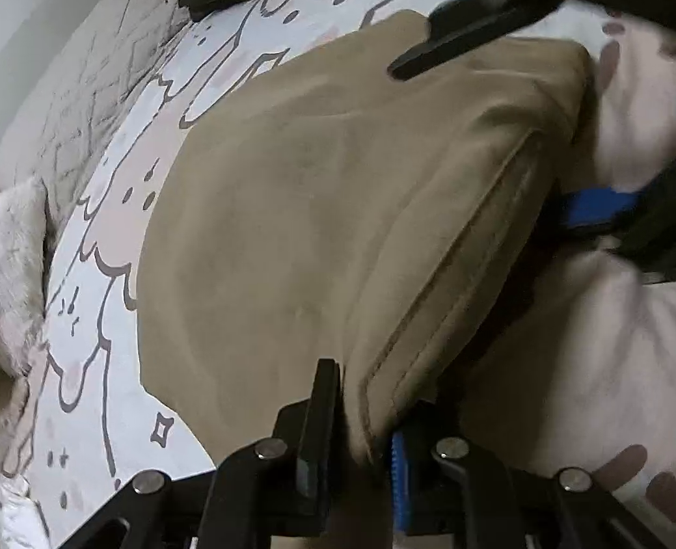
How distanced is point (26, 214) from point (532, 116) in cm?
78.8

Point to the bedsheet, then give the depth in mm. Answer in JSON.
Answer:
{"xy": [244, 40], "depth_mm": 436}

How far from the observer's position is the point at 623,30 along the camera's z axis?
141mm

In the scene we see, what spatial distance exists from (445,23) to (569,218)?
0.082 meters

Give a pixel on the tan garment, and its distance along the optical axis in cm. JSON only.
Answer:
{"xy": [336, 228], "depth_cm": 16.1}

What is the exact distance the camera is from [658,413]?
0.326 feet

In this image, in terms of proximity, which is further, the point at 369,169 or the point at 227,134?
the point at 227,134

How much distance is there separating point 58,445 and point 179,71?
1.856 ft

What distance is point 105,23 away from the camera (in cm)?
63.6

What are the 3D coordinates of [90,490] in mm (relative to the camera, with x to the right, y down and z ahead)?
(-242, 208, 292)

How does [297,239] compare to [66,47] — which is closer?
[297,239]

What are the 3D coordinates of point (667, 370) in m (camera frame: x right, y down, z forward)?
(0.115, 0.035, 0.102)

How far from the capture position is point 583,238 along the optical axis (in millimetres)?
128

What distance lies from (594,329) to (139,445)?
29.9 centimetres

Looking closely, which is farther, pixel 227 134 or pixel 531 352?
pixel 227 134

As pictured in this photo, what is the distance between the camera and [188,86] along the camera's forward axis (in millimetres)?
482

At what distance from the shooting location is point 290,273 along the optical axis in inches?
6.59

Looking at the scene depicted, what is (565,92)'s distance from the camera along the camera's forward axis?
0.138 meters

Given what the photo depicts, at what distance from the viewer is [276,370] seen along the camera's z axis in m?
0.158
